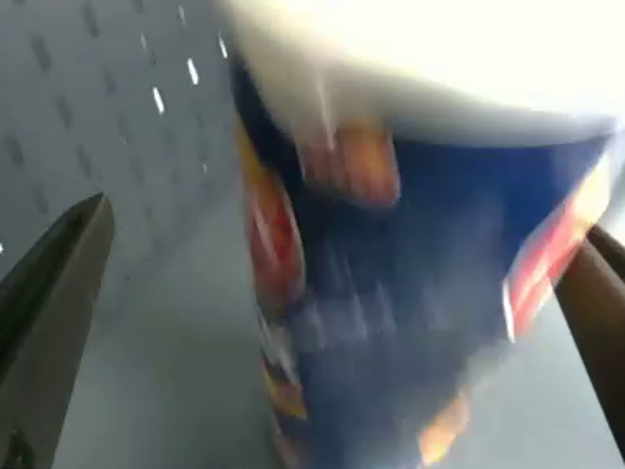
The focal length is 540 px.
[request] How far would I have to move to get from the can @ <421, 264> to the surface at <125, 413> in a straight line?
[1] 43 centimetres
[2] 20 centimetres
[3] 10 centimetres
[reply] [2] 20 centimetres
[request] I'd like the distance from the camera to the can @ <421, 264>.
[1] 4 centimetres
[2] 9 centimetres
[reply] [2] 9 centimetres
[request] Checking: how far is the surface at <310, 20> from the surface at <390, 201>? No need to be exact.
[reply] 3 centimetres.
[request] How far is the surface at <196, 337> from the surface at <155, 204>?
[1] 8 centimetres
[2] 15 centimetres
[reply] [1] 8 centimetres
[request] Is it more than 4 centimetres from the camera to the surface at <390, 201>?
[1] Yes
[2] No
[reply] [1] Yes
